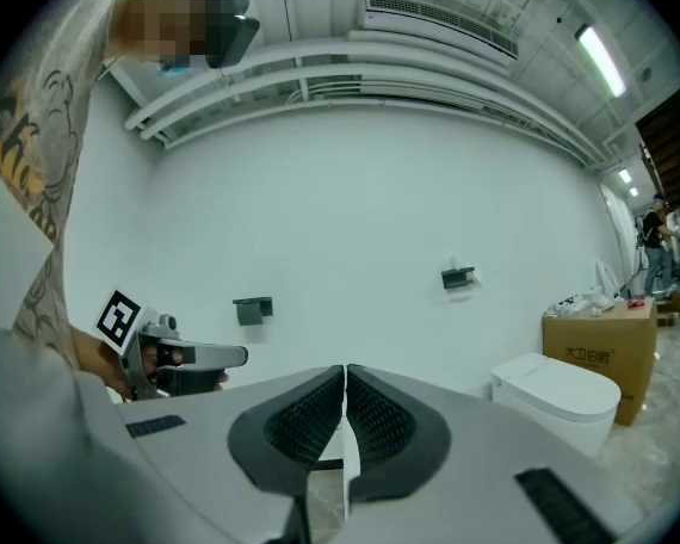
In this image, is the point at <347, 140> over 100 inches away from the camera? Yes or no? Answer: no
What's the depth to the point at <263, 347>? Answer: 35.2 inches
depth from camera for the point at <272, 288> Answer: 37.2 inches
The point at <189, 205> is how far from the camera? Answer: 41.0 inches
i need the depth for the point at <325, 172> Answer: 41.8 inches
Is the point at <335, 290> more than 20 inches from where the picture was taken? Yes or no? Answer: yes
